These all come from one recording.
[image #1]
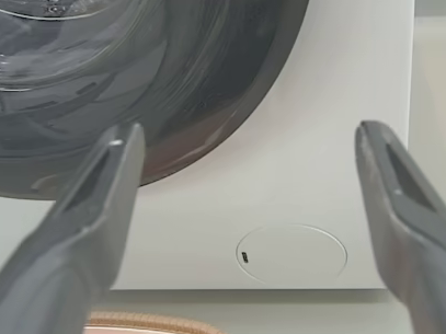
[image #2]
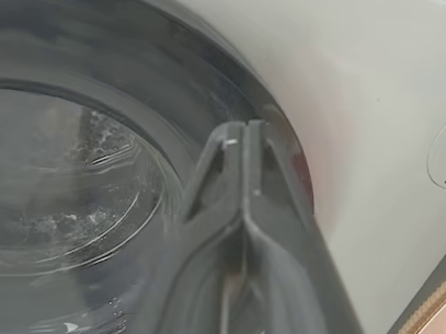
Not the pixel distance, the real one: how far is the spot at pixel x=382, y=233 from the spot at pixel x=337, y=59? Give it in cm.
21.4 cm
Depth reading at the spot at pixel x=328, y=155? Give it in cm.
48.0 cm
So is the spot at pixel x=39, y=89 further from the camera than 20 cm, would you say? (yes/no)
yes
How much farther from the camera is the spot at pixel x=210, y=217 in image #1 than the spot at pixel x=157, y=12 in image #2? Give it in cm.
17.6 cm
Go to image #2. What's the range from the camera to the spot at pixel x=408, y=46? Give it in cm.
43.5 cm
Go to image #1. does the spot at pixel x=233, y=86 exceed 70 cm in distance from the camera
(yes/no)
no
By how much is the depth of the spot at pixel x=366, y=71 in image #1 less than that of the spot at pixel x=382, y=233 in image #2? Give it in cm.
15.3 cm
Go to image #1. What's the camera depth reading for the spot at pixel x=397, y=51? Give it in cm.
38.7 cm
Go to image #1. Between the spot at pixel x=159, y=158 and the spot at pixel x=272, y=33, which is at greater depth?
the spot at pixel x=159, y=158
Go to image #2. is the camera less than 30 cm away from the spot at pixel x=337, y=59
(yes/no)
no
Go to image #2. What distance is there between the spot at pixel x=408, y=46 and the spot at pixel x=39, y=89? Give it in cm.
29.5 cm
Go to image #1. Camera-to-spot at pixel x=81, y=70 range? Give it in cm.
43.4 cm
